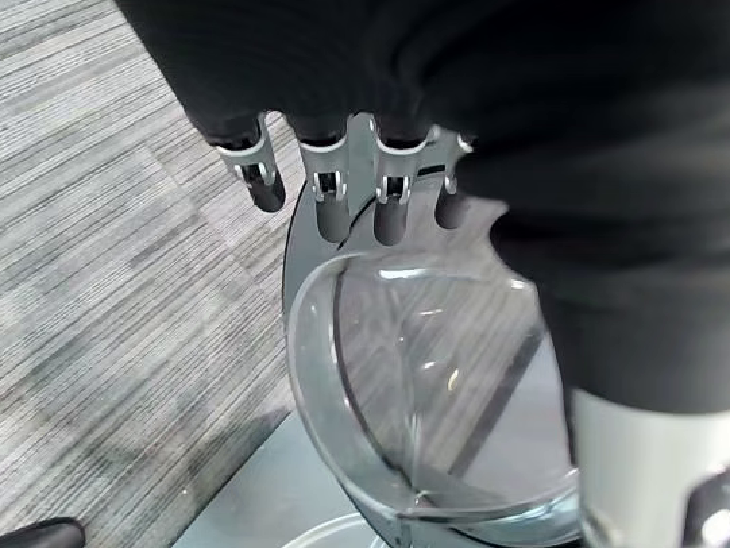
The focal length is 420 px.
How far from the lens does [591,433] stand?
0.079m

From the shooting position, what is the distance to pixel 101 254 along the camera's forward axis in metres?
0.548

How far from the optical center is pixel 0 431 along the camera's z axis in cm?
48.6

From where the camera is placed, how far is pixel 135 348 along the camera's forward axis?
0.568 metres

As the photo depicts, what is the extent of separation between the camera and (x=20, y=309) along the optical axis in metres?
0.501

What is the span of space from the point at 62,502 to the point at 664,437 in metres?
0.676

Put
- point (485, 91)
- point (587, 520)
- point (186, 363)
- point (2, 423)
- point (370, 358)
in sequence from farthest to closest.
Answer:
point (186, 363)
point (2, 423)
point (370, 358)
point (587, 520)
point (485, 91)

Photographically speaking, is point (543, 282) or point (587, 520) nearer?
point (543, 282)

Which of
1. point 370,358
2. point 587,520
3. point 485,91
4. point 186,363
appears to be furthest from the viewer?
point 186,363

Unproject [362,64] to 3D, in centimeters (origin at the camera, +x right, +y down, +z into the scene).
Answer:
(0.0, -3.5, 7.3)

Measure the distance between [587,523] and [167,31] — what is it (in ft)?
0.412

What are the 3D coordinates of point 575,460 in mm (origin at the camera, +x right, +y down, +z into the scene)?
(45, 40, 88)

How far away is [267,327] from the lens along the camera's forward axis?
68.9 centimetres

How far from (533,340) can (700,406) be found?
0.246m

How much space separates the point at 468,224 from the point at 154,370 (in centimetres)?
49.0

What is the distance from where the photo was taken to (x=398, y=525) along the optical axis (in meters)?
0.390

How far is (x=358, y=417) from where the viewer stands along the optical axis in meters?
0.414

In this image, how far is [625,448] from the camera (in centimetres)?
7.4

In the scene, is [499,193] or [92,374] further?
[92,374]

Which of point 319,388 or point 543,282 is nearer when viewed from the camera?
point 543,282

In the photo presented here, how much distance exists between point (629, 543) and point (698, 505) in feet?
0.052

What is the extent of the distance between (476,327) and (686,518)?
25.0cm

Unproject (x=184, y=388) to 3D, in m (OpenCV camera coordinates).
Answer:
(-0.261, 0.166, 0.607)
